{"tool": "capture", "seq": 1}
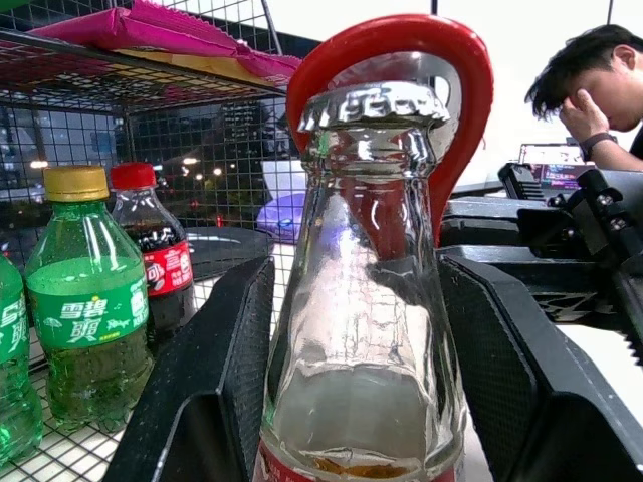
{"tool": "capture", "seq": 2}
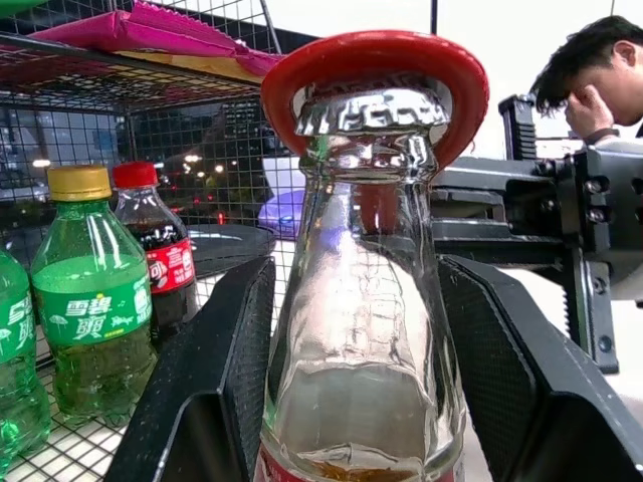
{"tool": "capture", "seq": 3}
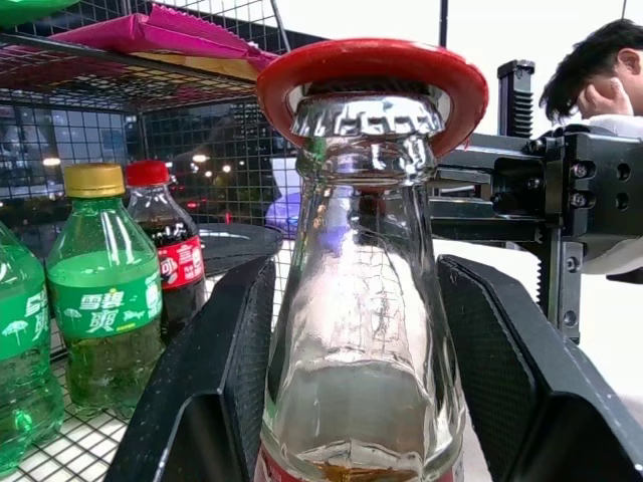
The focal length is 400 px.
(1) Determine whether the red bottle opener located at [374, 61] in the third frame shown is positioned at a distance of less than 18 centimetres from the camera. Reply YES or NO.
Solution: YES.
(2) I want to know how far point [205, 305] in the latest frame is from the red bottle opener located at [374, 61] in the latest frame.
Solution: Approximately 5.6 centimetres.
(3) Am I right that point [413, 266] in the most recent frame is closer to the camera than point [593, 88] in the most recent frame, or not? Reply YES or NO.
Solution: YES.
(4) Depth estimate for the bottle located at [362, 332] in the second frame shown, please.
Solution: Approximately 8.5 centimetres.
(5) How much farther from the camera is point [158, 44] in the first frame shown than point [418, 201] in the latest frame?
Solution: 8.5 centimetres.
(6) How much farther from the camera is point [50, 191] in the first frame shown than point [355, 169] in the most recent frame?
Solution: 12.8 centimetres.
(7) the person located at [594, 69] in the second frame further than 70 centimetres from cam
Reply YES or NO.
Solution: YES.
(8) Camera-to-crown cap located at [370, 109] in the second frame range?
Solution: Approximately 7.8 centimetres.
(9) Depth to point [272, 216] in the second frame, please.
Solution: Approximately 68.6 centimetres.
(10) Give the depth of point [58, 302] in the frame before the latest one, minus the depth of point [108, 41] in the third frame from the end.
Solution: 5.5 centimetres.
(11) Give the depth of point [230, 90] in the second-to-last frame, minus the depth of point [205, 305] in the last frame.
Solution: 19.8 centimetres.
